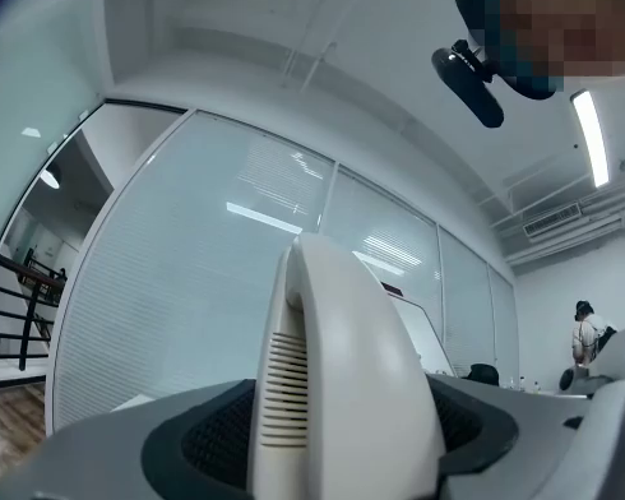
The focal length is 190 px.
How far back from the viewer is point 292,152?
4.030ft

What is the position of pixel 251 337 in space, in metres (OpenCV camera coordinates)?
(-0.258, 0.357, 0.735)

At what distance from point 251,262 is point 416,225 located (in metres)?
1.284

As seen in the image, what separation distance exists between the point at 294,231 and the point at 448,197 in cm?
193.0

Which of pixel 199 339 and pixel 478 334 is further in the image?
pixel 478 334

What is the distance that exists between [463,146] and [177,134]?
256.6 cm

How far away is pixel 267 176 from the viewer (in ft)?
3.538

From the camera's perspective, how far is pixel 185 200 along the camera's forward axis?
2.795 feet

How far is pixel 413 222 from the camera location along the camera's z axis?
4.715 feet

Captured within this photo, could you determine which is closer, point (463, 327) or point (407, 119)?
point (463, 327)

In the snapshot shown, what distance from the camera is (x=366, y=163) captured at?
1.467m

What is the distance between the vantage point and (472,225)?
1940mm

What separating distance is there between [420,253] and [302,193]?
954 mm

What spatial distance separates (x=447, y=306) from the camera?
48.00 inches

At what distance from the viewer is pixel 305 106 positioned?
4.899ft

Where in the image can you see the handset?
[342, 435]

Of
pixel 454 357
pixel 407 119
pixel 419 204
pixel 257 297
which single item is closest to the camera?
pixel 257 297

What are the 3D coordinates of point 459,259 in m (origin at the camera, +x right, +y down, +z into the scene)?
(1.390, 0.054, 1.528)
